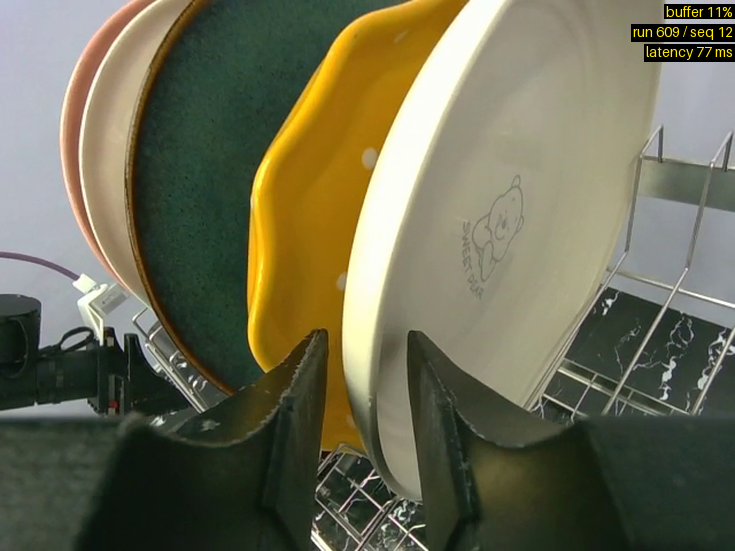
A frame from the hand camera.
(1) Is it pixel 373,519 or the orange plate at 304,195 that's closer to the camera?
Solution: the orange plate at 304,195
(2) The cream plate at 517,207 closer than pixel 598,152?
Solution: yes
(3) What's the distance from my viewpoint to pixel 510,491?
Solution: 5.2 centimeters
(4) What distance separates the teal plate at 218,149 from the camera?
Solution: 16.6 centimeters
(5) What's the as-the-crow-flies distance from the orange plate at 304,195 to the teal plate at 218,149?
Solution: 5.1 centimeters
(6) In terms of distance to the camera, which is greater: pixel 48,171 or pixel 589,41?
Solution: pixel 48,171
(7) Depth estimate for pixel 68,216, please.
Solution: 72.8 centimeters
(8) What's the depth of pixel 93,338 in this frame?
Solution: 52.2 centimeters
